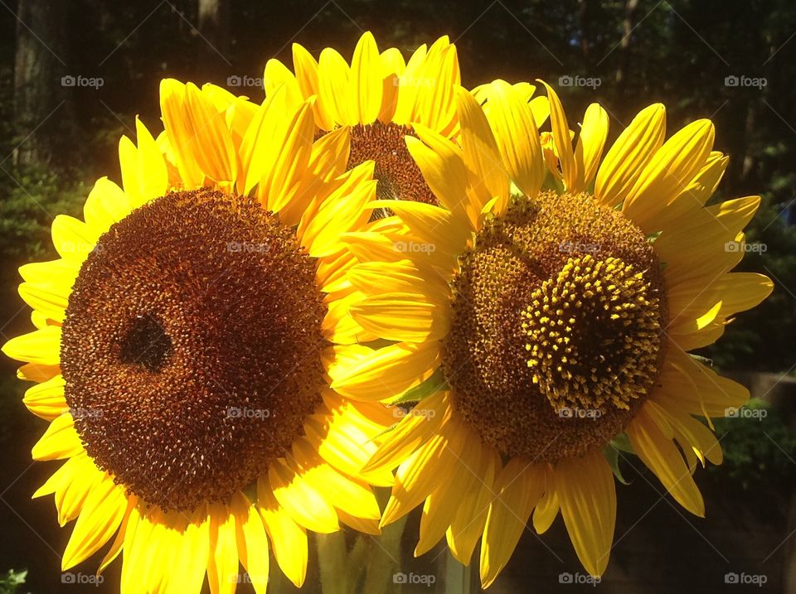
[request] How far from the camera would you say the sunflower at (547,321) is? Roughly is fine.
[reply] 19 inches
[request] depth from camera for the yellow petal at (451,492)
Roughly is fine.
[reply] 20 inches
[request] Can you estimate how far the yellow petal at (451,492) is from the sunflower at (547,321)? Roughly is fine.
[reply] 3 inches
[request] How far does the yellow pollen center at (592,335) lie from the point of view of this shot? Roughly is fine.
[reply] 19 inches
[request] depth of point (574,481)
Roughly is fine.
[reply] 20 inches
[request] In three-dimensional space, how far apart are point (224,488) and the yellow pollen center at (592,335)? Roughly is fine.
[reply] 7 inches
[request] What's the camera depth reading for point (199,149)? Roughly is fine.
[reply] 21 inches
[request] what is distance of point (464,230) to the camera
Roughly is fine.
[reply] 19 inches
